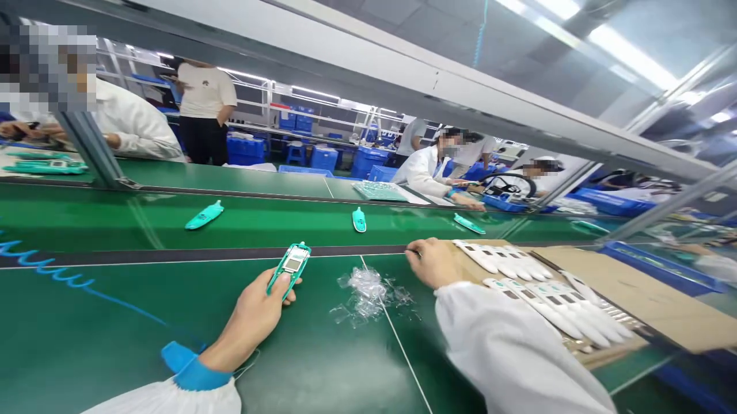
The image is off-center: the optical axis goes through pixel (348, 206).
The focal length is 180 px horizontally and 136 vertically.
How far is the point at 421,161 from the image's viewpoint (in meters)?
1.085

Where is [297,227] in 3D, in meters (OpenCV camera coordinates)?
(-0.420, 0.227, 1.481)

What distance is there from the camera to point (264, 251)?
0.402 metres

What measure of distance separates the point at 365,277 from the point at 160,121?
1131 mm

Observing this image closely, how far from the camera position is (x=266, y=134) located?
3252 millimetres

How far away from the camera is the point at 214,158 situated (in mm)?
2162

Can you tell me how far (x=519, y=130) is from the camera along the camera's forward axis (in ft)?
1.969

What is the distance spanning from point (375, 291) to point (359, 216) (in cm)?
32.3

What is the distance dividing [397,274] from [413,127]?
9.156 feet

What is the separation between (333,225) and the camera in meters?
1.447

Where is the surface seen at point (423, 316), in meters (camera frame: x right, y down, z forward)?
(0.142, 0.274, 0.335)

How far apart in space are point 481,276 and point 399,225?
106.6 centimetres

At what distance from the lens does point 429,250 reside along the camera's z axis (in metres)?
0.330

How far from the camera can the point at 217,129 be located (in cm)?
186.0

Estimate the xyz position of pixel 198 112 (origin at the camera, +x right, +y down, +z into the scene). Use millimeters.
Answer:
(-1372, -1141, 1628)

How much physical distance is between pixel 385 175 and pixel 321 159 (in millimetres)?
1581

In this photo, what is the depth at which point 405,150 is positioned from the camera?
265.0 centimetres
